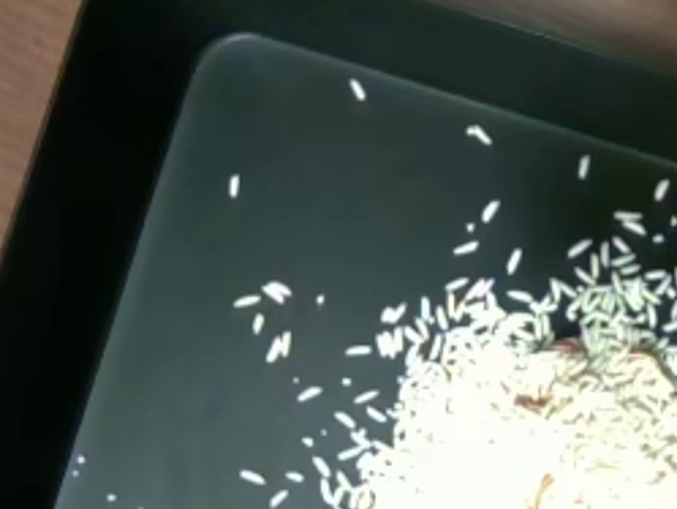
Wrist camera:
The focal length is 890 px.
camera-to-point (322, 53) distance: 25.3 centimeters.
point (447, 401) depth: 23.3 centimeters.
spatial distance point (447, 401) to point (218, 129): 9.6 centimeters.
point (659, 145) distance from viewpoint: 22.6 centimeters.
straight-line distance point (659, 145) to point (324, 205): 9.1 centimeters.
